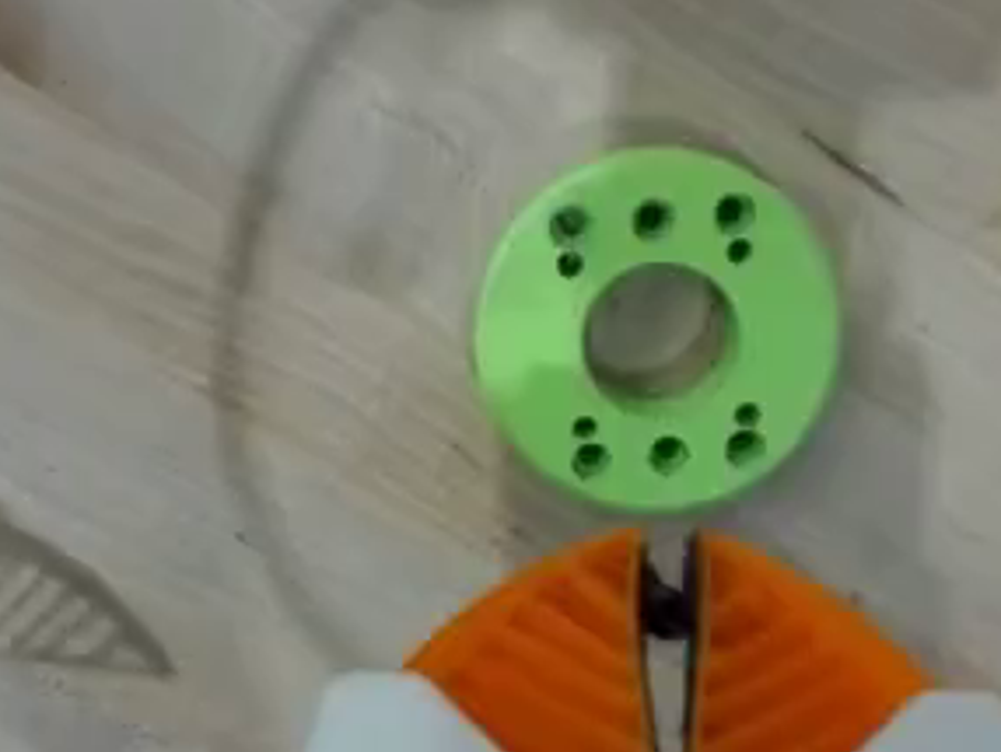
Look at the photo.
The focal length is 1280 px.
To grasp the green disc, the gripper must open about 8.7cm.
